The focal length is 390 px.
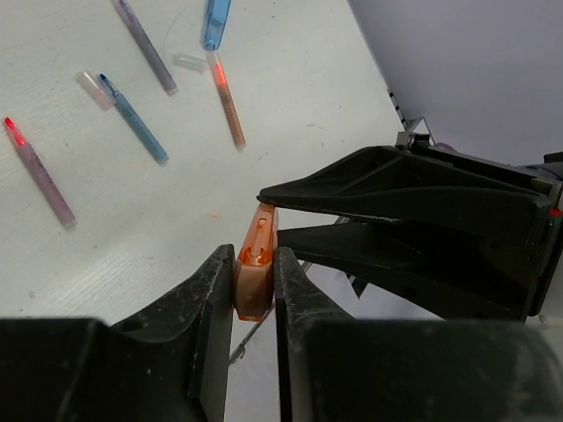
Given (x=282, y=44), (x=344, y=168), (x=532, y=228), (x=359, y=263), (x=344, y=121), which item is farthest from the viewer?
(x=344, y=121)

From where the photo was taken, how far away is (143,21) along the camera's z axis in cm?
41.6

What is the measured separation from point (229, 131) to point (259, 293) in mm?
379

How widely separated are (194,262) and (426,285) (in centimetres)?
30.3

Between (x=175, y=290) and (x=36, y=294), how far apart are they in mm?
303

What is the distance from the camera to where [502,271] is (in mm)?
175

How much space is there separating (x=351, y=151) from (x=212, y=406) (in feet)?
1.91

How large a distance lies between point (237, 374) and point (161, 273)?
15.9 centimetres

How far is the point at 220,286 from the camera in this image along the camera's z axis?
115 millimetres

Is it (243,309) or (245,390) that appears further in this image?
(245,390)

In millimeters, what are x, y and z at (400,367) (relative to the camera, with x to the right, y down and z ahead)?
(10, 13, 32)

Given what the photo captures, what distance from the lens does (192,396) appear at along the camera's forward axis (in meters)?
0.08

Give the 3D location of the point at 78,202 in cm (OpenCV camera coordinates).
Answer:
(-19.1, -0.8, 35.9)

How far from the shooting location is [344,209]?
7.40 inches

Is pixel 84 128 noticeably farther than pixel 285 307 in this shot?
Yes

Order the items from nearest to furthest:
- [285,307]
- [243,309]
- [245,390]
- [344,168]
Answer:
1. [285,307]
2. [243,309]
3. [344,168]
4. [245,390]

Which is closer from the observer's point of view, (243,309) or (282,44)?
(243,309)

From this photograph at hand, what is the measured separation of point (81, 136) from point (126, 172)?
5.4 centimetres

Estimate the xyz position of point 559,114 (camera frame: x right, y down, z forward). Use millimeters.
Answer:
(468, -163, 663)

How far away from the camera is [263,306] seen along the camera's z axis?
132mm

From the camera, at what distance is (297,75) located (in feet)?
1.89

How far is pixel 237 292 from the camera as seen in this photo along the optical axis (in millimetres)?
131

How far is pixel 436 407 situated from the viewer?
3.0 cm
